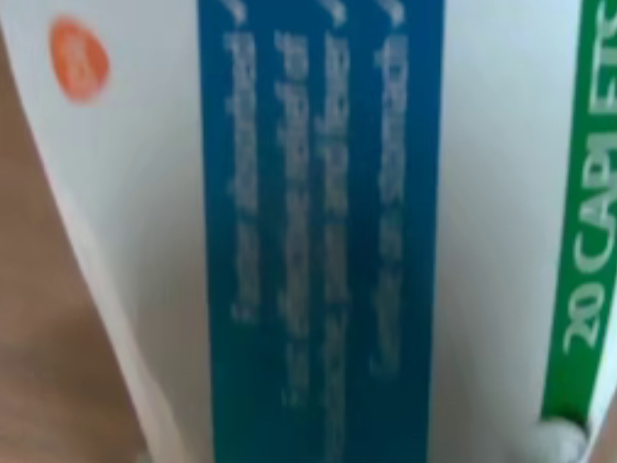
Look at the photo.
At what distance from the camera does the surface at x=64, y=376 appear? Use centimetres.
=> 26.4cm
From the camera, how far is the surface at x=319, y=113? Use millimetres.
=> 54mm
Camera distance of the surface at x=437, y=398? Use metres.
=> 0.059m
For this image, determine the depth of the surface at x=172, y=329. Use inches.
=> 2.3in
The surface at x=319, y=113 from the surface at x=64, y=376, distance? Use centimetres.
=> 23.1cm
